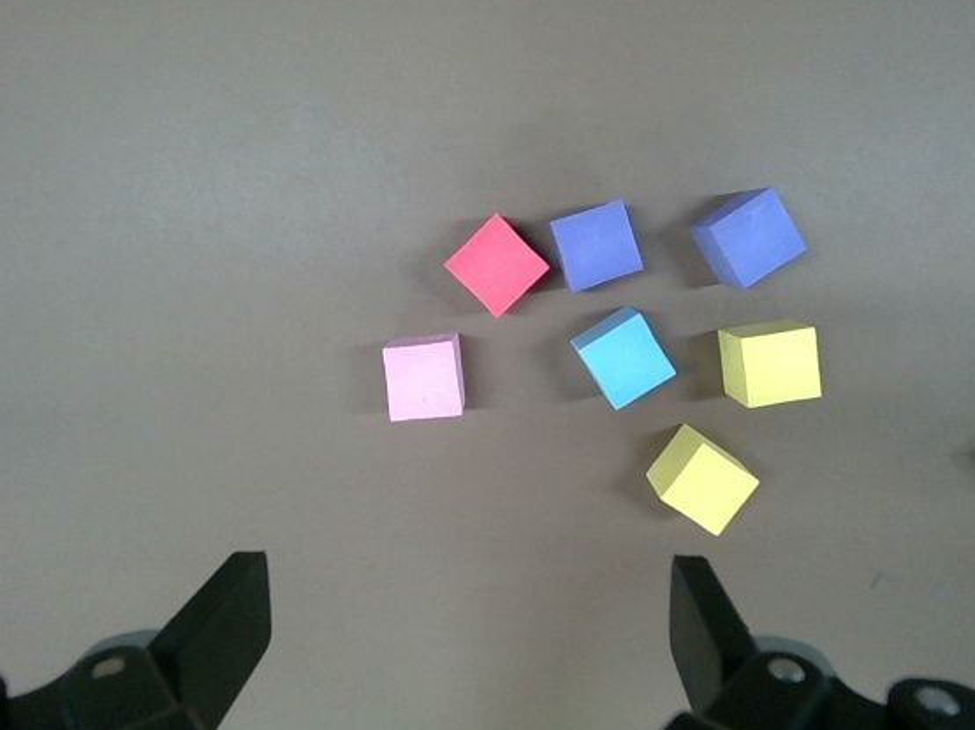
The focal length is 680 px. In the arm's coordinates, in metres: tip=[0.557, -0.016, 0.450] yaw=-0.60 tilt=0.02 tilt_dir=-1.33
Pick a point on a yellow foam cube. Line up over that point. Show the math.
Yellow foam cube: pixel (696, 477)
Where the gripper would land: (492, 352)
Error right in the picture: about 0.170 m
Error up in the picture: about -0.102 m
Picture right, in the arm's axes = (cos(yaw), sin(yaw)) = (cos(-0.60), sin(-0.60)) = (0.825, -0.565)
Picture up, in the arm's axes = (-sin(yaw), cos(yaw)) = (0.565, 0.825)
Move = error right * picture right + error up * picture up = 0.170 * (0.825, -0.565) + (-0.102) * (0.565, 0.825) = (0.083, -0.180) m
New position = tip + move = (0.557, -0.016) + (0.083, -0.180) = (0.640, -0.196) m
Distance to move = sqrt(0.083^2 + (-0.180)^2) = 0.198 m
Lined up before moving (within 0.02 m)? 0.198 >= 0.02, so no
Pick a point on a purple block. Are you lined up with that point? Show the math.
Purple block: pixel (423, 365)
Where the gripper would land: (492, 352)
Error right in the picture: about -0.055 m
Error up in the picture: about -0.001 m
Picture right, in the arm's axes = (cos(yaw), sin(yaw)) = (cos(-0.60), sin(-0.60)) = (0.825, -0.565)
Picture up, in the arm's axes = (-sin(yaw), cos(yaw)) = (0.565, 0.825)
Move = error right * picture right + error up * picture up = -0.055 * (0.825, -0.565) + (-0.001) * (0.565, 0.825) = (-0.046, 0.030) m
New position = tip + move = (0.557, -0.016) + (-0.046, 0.030) = (0.511, 0.014) m
Distance to move = sqrt((-0.046)^2 + 0.030^2) = 0.055 m
Lined up (within 0.02 m)? 0.055 >= 0.02, so no
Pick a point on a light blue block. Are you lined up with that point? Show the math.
Light blue block: pixel (622, 354)
Where the gripper would land: (492, 352)
Error right in the picture: about 0.107 m
Error up in the picture: about 0.004 m
Picture right, in the arm's axes = (cos(yaw), sin(yaw)) = (cos(-0.60), sin(-0.60)) = (0.825, -0.565)
Picture up, in the arm's axes = (-sin(yaw), cos(yaw)) = (0.565, 0.825)
Move = error right * picture right + error up * picture up = 0.107 * (0.825, -0.565) + 0.004 * (0.565, 0.825) = (0.091, -0.057) m
New position = tip + move = (0.557, -0.016) + (0.091, -0.057) = (0.648, -0.073) m
Distance to move = sqrt(0.091^2 + (-0.057)^2) = 0.107 m
Lined up (within 0.02 m)? 0.107 >= 0.02, so no
